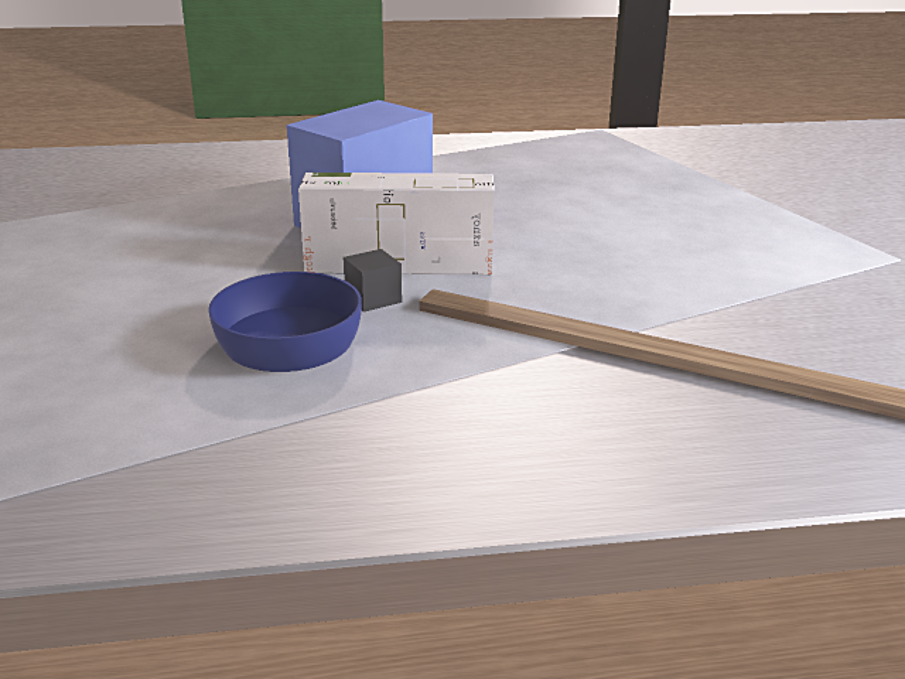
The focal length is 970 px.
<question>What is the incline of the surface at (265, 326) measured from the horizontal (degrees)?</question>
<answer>0</answer>
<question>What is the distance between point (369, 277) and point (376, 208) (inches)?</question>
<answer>2.0</answer>
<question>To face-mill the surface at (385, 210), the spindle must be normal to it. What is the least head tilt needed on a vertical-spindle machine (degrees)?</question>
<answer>90</answer>
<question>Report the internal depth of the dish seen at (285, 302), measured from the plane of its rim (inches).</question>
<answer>0.7</answer>
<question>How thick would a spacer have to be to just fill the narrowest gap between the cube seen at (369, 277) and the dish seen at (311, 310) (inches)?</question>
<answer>0.4</answer>
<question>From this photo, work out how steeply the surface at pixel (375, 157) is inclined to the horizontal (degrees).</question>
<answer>90</answer>
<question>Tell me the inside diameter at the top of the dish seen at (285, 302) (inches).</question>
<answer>2.9</answer>
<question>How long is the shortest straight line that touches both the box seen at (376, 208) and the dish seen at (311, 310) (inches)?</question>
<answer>1.7</answer>
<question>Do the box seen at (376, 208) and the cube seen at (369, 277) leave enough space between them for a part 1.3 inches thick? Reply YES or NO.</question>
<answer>NO.</answer>
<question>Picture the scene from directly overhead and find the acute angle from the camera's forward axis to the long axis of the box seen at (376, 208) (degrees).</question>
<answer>90</answer>
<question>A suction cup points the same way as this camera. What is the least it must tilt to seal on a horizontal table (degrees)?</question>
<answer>62</answer>
